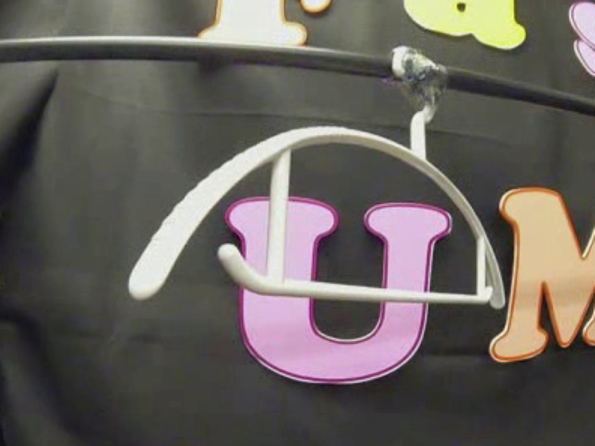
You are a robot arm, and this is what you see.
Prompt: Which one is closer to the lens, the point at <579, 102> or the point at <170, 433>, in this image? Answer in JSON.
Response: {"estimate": "point at <579, 102>"}

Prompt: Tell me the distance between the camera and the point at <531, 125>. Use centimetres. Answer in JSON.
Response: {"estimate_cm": 67.9}

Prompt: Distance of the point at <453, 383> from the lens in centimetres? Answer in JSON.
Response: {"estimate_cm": 62.7}

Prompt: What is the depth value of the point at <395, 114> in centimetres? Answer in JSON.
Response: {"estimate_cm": 67.0}

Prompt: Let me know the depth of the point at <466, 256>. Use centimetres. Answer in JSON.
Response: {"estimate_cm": 65.6}

